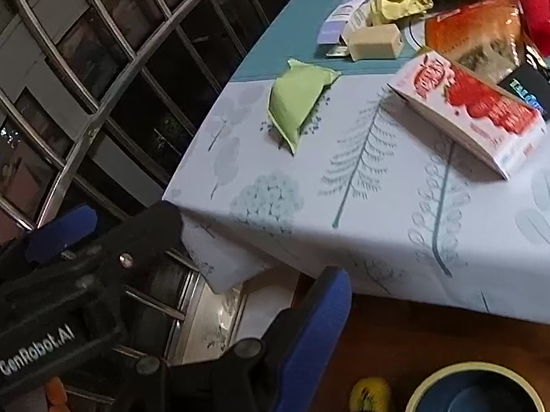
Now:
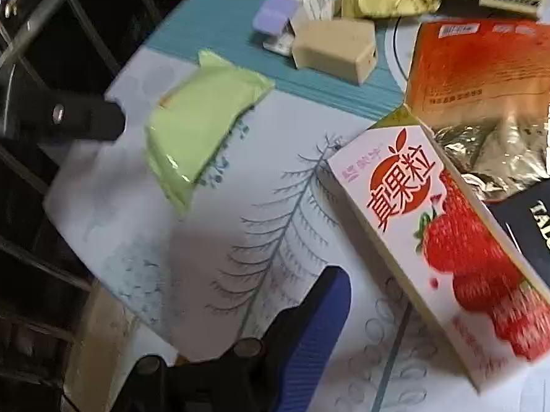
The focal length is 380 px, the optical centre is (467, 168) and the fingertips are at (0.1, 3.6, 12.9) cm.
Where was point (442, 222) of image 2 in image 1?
[455, 85]
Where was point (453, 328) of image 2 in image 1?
[471, 130]
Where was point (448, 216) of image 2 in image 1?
[457, 82]
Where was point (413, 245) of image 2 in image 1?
[442, 100]
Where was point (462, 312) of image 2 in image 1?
[473, 120]
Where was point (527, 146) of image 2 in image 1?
[500, 54]
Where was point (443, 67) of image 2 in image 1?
[443, 34]
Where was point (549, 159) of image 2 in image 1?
[515, 58]
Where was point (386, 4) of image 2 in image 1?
[400, 10]
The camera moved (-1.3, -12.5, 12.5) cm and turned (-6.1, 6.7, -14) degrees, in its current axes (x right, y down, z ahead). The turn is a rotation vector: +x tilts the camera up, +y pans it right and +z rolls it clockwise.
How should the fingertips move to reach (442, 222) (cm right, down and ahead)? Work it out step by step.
Same point in image 1: (455, 85)
Lens distortion: small
Without the rotation = (455, 85) rotated by (6.1, -6.7, 14) degrees = (436, 35)
Disparity in y = 35 - 222 = -187 px
Pixels from centre = 35 - 168 = -133 px
Depth = (focal length * move down - pixels from centre * move ahead) / disparity = (380 * (-12.5) - (-133) * 12.5) / (-187) = (-4750 - (-1662.5)) / (-187) = -3087.5 / (-187) = 16.5 cm
Right of the camera = (x - centre x) * depth / focal length = (442 - 467) * 16.5 / 380 = -1.1 cm
Down from the camera = (y - centre y) * depth / focal length = (222 - 168) * 16.5 / 380 = 2.3 cm
Offset = (right, down, depth) - fingertips = (-1.1, 2.3, 16.5) - (0.1, 3.6, 12.9) = (-1.2, -1.3, 3.6) cm
Between the fingers? no
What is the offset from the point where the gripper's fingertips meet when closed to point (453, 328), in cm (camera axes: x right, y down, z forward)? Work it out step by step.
Same point in image 1: (471, 130)
Lens distortion: small
Without the rotation = (471, 130) rotated by (6.1, -6.7, 14) degrees = (441, 85)
Disparity in y = 85 - 328 = -243 px
Pixels from centre = 85 - 168 = -83 px
Depth = (focal length * move down - pixels from centre * move ahead) / disparity = (380 * (-12.5) - (-83) * 12.5) / (-243) = (-4750 - (-1037.5)) / (-243) = -3712.5 / (-243) = 15.3 cm
Right of the camera ~ -0.6 cm
Down from the camera ~ 6.9 cm
Offset = (right, down, depth) - fingertips = (-0.6, 6.9, 15.3) - (0.1, 3.6, 12.9) = (-0.7, 3.3, 2.4) cm
Between the fingers? no
